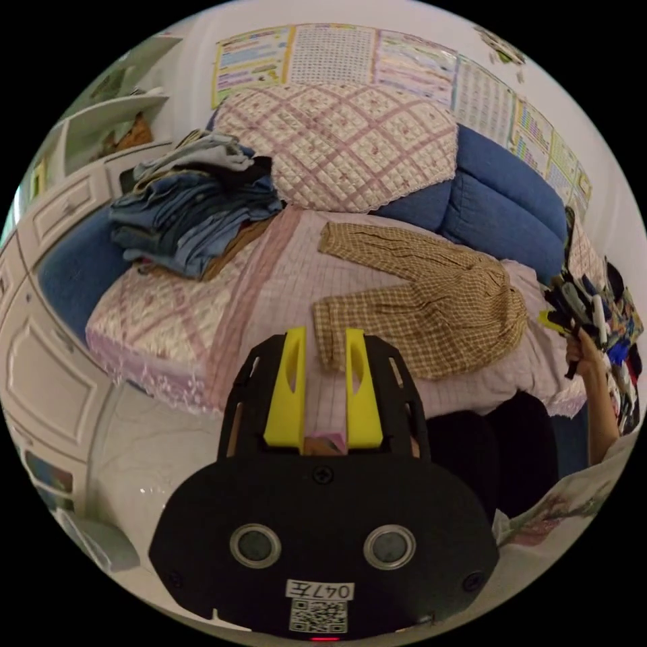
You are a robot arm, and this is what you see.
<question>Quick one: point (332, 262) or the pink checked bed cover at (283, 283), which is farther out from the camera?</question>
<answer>Point (332, 262)</answer>
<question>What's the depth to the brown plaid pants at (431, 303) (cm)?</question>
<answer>50.2 centimetres</answer>
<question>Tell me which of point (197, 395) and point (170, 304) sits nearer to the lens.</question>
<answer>Point (197, 395)</answer>
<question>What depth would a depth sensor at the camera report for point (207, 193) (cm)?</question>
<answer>45.3 centimetres</answer>
